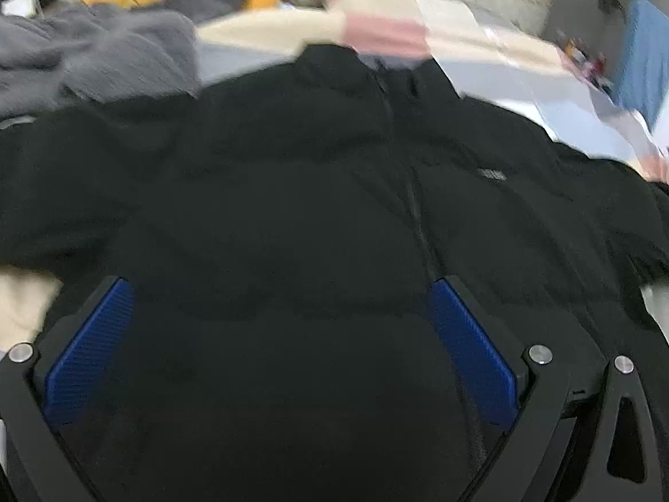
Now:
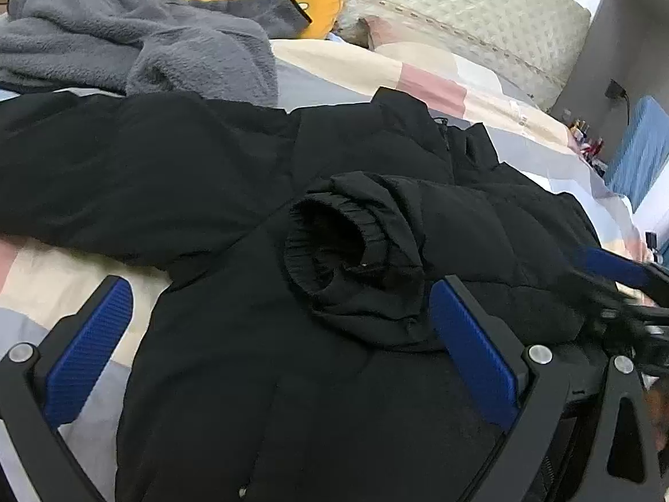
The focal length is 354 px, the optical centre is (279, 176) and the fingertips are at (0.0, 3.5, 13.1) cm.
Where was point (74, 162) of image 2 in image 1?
out of view
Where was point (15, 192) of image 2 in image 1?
out of view
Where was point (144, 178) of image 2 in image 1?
[33, 191]
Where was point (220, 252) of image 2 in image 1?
[94, 248]
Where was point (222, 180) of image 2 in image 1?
[100, 178]
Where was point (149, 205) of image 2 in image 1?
[34, 214]
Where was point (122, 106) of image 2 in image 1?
[25, 130]
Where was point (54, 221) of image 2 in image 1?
out of view
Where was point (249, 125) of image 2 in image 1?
[144, 116]
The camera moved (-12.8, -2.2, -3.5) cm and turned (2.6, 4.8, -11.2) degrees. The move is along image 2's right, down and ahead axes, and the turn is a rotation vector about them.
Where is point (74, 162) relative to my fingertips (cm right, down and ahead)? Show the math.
In image 1: out of view, so can't triangulate
Depth by eye ≈ 26.4 cm
Right of the camera ≈ -17.4 cm
Down from the camera ≈ -1.2 cm
Offset = (right, down, depth) - fingertips = (-17.4, -1.2, 26.4) - (0.0, 3.5, 13.1) = (-17.4, -4.7, 13.3) cm
Would closing now pinch that exact spot? no
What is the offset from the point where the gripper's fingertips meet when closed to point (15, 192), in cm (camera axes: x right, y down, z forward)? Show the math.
In image 1: out of view, so can't triangulate
Depth by eye ≈ 23.1 cm
Right of the camera ≈ -21.8 cm
Down from the camera ≈ 1.4 cm
Offset = (right, down, depth) - fingertips = (-21.8, 1.4, 23.1) - (0.0, 3.5, 13.1) = (-21.8, -2.1, 10.0) cm
Would closing now pinch that exact spot? no
